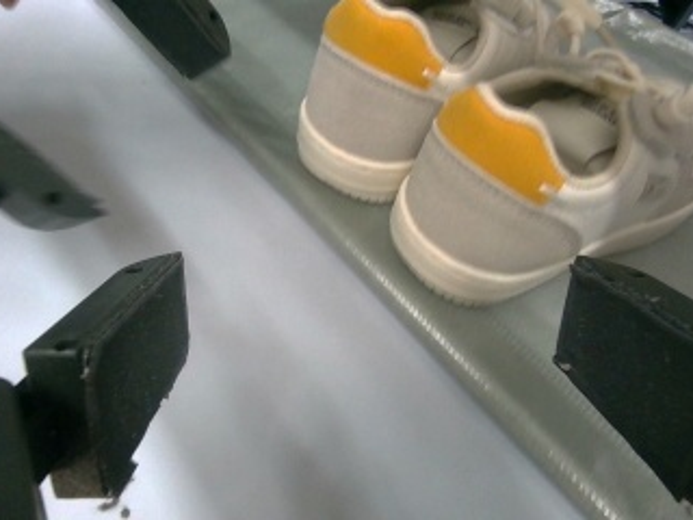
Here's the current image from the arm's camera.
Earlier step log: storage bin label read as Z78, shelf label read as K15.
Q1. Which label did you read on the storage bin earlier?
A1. Z78.

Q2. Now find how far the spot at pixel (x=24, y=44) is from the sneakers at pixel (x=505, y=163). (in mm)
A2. About 250 mm.

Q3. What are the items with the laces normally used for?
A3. Wearing on the feet.

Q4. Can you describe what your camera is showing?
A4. A pair of grey and white sneakers with orange-yellow heel patches sits on a grey-green surface beside a plain whitish area, with dark gripper parts at the edges of the view.

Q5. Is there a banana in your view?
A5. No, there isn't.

